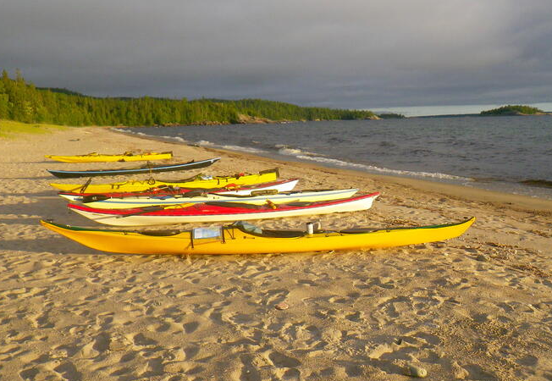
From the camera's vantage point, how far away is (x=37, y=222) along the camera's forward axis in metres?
9.83

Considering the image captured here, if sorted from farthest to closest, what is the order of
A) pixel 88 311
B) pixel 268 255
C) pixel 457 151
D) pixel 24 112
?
pixel 24 112 → pixel 457 151 → pixel 268 255 → pixel 88 311

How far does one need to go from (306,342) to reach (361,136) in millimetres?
56052

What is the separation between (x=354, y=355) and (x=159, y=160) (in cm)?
2105

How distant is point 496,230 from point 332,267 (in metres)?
5.30

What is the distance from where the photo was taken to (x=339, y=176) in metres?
19.8

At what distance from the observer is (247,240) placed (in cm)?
721

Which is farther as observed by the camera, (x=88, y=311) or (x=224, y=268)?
(x=224, y=268)

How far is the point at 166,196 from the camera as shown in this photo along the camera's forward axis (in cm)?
1063

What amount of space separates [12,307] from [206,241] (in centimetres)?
304

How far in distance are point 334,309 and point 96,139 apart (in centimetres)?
4322

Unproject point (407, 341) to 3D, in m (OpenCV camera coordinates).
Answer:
(1.56, 1.79, 4.61)

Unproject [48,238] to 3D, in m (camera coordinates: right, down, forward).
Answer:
(-5.00, 1.05, 8.55)

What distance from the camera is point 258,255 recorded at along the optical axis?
7.59 metres

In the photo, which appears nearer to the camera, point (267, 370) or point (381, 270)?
point (267, 370)

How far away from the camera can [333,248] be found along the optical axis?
767cm

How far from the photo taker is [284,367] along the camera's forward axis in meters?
4.11

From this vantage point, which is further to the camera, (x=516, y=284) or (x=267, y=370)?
(x=516, y=284)

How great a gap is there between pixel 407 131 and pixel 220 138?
111ft

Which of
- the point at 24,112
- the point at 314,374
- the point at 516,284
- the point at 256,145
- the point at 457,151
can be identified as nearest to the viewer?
the point at 314,374

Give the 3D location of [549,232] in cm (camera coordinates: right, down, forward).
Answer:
(695, 107, 985)

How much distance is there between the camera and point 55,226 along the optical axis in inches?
274

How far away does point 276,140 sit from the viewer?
2161 inches
